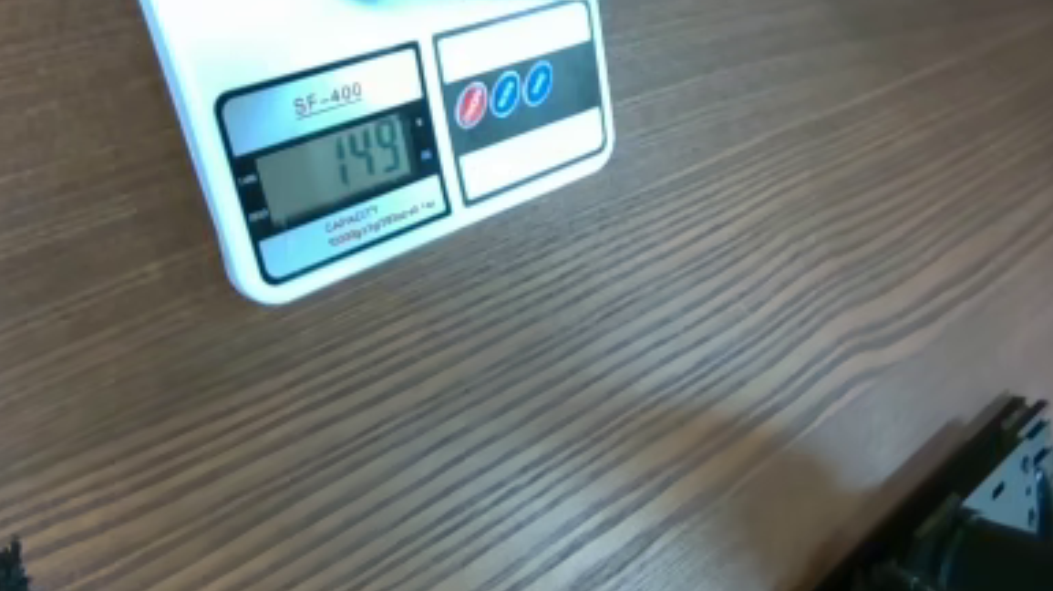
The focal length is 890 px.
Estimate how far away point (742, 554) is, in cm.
41.4
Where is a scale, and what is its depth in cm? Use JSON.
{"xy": [395, 110], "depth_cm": 26.7}
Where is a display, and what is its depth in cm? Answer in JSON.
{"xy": [345, 165], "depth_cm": 26.0}
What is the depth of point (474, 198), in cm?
29.1
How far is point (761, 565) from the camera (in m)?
0.424
